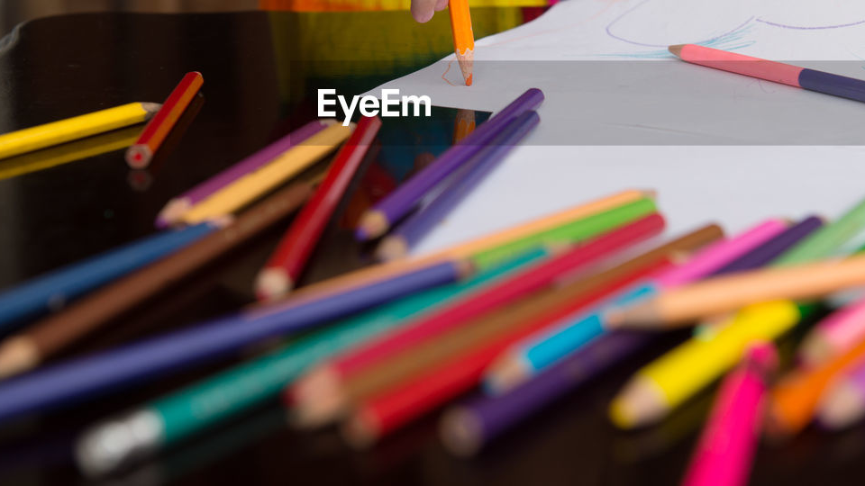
Query: Can you estimate how far the red pencil seen at <485, 350> is from the pink and purple pencil seen at <822, 81>?
Result: roughly 371 mm
Query: Estimate the camera's range to the brown pencil seen at <487, 328>.
Result: roughly 361 mm
Query: Relative to the green pencil seen at <251, 382>, how far back does the pink and purple pencil seen at <822, 81> sit?
Result: roughly 326 mm
